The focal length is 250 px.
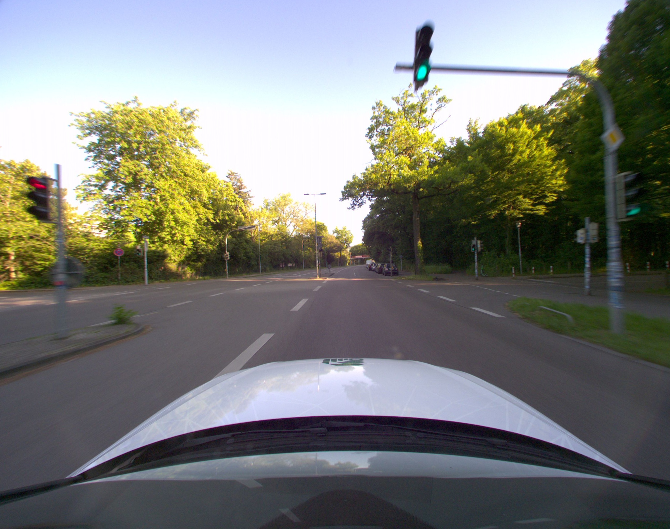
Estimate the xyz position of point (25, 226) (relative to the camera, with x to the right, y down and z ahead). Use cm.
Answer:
(-2404, -279, 1916)

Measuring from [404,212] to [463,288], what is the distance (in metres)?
25.5

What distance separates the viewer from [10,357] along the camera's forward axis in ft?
13.2

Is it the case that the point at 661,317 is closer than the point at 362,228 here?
Yes

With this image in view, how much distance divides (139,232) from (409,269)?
3251 cm

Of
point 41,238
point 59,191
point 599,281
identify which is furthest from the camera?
point 41,238

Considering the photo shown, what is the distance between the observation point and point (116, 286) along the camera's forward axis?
1951cm

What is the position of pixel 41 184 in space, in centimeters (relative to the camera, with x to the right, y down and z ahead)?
(-573, -149, 481)

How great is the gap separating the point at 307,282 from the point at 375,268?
24715 millimetres

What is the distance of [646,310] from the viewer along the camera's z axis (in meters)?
6.96

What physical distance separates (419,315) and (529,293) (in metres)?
7.64

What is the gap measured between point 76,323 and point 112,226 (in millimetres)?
17866

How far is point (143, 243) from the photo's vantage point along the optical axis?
22658 mm

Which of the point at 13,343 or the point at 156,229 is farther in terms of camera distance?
the point at 156,229

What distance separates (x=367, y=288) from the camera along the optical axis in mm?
14798

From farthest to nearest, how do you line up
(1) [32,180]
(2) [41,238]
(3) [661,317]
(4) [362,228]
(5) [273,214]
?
(5) [273,214] > (4) [362,228] > (2) [41,238] > (3) [661,317] > (1) [32,180]

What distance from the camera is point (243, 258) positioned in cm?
3908

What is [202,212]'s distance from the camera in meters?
27.5

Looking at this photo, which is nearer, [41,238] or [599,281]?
[599,281]

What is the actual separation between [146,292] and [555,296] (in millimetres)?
20899

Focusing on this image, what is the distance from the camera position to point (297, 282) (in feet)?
67.0

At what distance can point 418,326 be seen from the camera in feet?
20.0

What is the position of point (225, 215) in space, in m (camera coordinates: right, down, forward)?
(-14.21, -5.92, 31.30)
